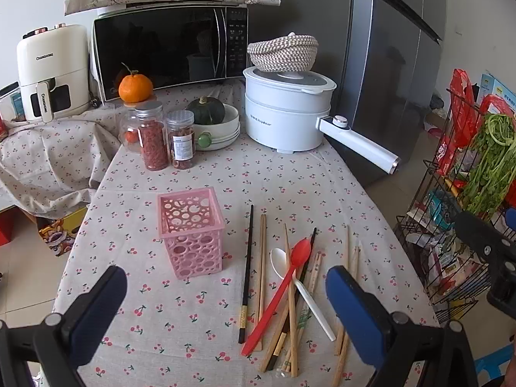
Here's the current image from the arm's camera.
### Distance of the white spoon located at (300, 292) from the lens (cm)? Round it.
30 cm.

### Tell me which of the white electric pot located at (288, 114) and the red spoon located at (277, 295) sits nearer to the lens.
The red spoon.

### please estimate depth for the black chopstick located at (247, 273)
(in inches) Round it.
13 in.

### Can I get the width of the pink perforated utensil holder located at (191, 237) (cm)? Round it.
7 cm.

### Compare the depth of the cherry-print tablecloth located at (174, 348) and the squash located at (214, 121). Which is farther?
The squash.

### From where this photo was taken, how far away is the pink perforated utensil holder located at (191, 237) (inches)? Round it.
11 in.

